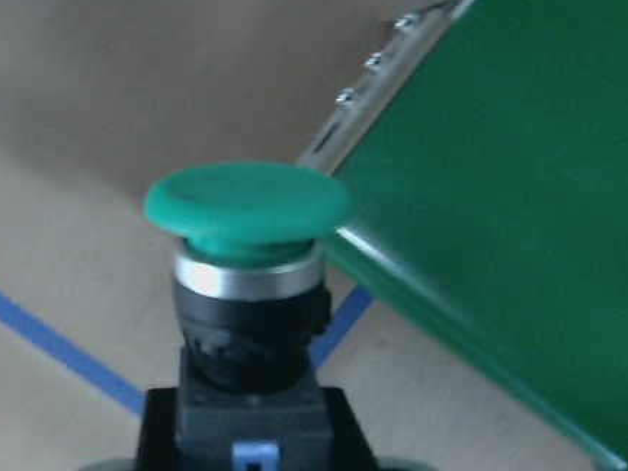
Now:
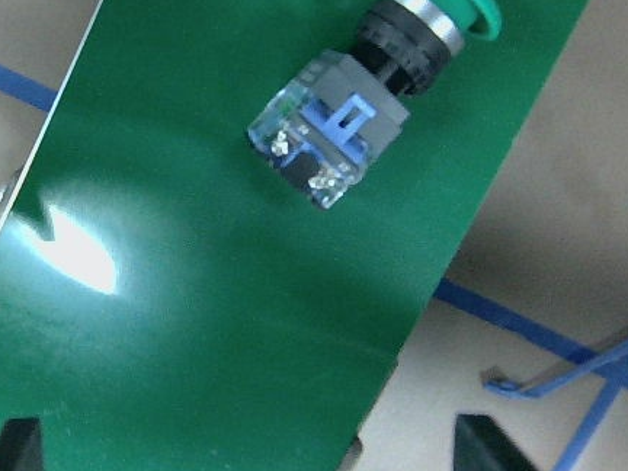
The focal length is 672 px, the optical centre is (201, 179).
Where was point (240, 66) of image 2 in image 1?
out of view
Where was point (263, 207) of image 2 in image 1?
out of view
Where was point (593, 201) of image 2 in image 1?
out of view
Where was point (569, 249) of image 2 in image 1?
out of view
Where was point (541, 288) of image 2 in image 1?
out of view
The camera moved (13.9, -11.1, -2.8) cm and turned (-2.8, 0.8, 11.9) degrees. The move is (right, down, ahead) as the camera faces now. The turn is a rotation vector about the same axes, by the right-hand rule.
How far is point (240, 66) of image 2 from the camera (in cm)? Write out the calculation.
In image 1: out of view, so can't triangulate
Estimated depth ~ 22.3 cm
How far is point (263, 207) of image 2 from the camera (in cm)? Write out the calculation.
In image 1: out of view, so can't triangulate
Estimated depth ~ 23.2 cm
